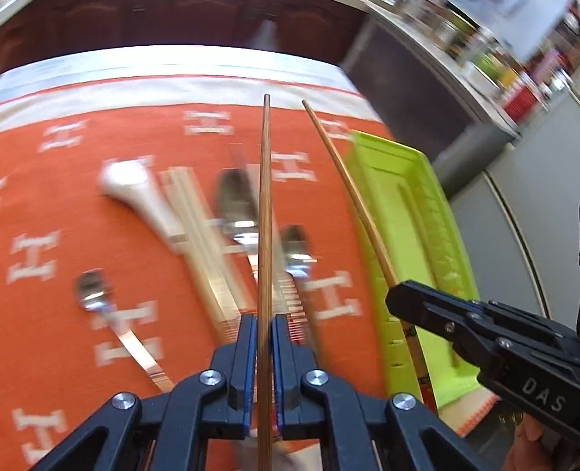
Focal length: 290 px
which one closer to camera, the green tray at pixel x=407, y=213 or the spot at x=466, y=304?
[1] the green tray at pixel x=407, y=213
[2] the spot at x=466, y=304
[2]
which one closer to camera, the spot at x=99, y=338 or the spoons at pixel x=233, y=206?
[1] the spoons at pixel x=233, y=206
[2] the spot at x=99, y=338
[2]
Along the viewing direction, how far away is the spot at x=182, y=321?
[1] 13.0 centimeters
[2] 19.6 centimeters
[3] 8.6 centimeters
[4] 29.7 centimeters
[2]
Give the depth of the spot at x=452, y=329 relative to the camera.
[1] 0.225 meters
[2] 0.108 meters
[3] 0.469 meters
[2]
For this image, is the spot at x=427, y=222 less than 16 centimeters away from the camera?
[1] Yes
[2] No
[2]
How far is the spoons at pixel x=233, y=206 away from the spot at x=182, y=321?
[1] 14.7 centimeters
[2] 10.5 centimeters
[2]
